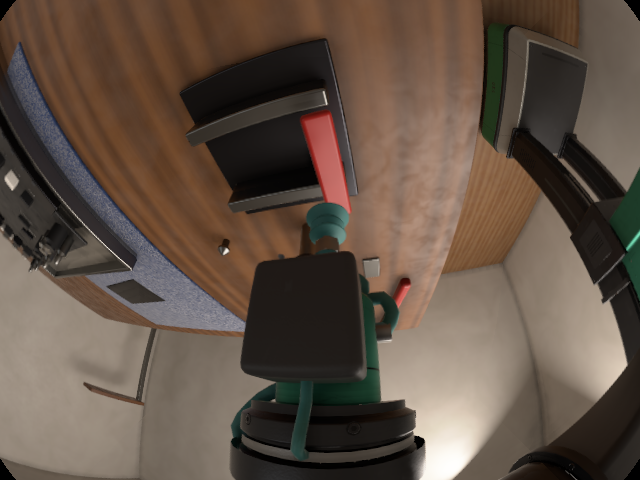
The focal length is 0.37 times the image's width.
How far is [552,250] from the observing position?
1017 millimetres

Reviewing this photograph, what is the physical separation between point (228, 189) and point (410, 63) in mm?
249

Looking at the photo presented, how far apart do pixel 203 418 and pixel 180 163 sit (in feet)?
7.335

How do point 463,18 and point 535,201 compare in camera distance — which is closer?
point 463,18

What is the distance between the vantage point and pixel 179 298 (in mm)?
548

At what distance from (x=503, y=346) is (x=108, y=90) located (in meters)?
2.287

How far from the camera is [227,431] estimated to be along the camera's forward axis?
1.368 meters

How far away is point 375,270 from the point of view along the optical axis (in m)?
0.404

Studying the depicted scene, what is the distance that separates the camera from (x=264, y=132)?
21.1cm

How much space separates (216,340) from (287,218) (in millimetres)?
2135

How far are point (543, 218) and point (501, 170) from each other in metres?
0.578

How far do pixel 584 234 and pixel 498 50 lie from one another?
0.688m

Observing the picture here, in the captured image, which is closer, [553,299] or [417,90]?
[417,90]

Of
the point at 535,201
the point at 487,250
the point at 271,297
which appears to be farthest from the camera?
the point at 487,250

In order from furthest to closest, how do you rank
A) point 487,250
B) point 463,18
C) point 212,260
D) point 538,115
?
point 487,250, point 538,115, point 212,260, point 463,18

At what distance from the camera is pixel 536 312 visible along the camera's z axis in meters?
1.186

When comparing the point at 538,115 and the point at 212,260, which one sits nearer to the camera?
the point at 212,260

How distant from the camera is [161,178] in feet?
0.840

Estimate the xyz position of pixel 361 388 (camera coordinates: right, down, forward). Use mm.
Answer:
(13, 47, 63)

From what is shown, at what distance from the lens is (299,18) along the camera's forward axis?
0.426ft

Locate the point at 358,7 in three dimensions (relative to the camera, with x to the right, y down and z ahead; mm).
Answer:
(31, -188, 120)

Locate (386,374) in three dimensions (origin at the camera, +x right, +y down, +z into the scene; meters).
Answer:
(0.490, 0.990, 1.477)

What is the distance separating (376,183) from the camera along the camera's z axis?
10.50 inches
